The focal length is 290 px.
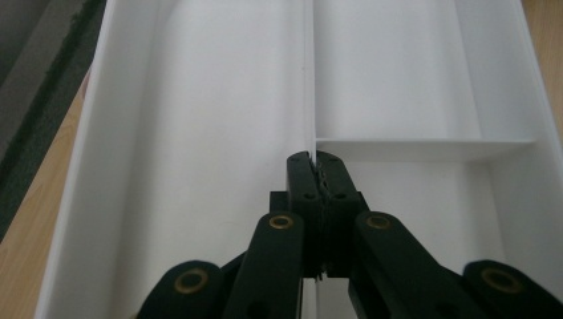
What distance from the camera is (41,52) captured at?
1262 mm

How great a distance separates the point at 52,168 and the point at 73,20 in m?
1.274

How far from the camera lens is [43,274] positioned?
33.5 centimetres

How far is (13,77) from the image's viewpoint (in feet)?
4.106

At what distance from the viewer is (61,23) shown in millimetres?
1290

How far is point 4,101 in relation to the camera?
122.5cm

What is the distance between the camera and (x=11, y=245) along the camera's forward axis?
1.159 feet

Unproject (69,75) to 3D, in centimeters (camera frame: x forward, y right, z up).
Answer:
(120.3, -89.4, 35.6)

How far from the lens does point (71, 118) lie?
0.390 meters

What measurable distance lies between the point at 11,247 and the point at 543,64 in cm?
64.8

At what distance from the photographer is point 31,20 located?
4.344 feet

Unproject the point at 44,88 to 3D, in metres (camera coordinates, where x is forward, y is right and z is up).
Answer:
(1.209, -1.005, 0.301)

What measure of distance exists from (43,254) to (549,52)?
2.026ft

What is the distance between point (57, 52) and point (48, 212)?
1.244 metres

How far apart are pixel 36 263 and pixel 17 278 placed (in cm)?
2.6

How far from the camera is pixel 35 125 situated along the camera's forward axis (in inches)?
45.88

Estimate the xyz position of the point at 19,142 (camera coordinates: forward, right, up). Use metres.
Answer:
(1.157, -1.063, 0.068)

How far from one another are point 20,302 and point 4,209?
1066 millimetres
